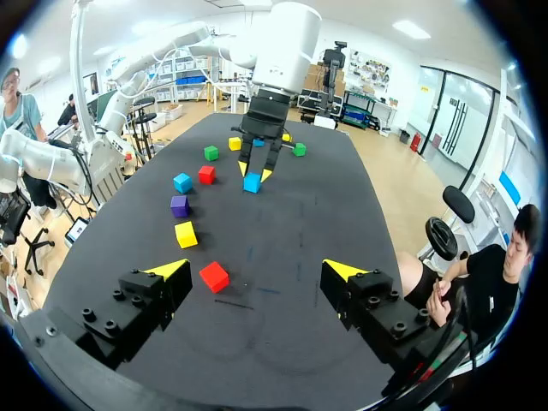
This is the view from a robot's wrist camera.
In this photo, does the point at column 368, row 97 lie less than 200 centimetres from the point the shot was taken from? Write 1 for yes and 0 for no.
0
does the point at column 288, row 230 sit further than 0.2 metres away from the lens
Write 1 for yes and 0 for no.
1
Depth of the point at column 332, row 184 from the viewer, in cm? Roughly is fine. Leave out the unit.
45
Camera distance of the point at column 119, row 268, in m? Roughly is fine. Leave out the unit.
0.23
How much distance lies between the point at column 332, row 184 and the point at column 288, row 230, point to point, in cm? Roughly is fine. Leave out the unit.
20
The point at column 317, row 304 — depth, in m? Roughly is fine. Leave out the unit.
0.23
